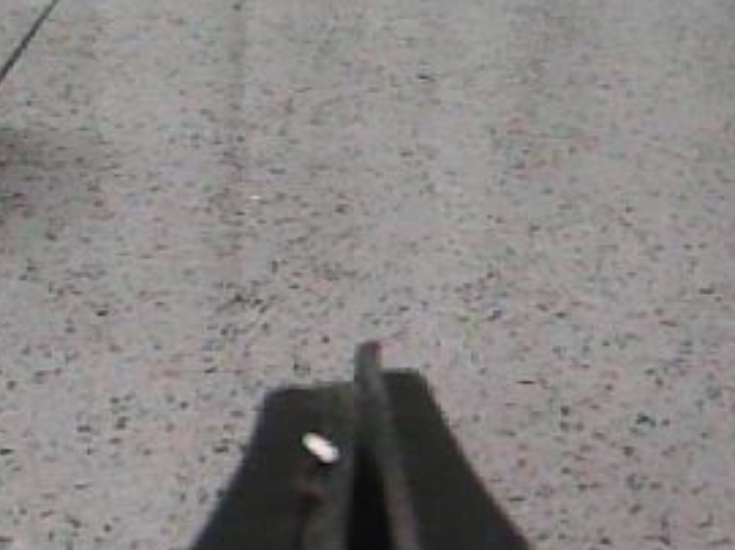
Q: farther from camera: the point at (134, 325) or the point at (706, 232)?
A: The point at (706, 232).
Q: which of the point at (507, 126) and the point at (613, 14) does the camera see from farther away
A: The point at (613, 14).
Q: Is the point at (300, 466) located more distant from the camera compared to the point at (281, 156)? (yes/no)
A: No.
Q: Could you estimate how far the point at (455, 189) is from the camera?
A: ~34.1 cm.
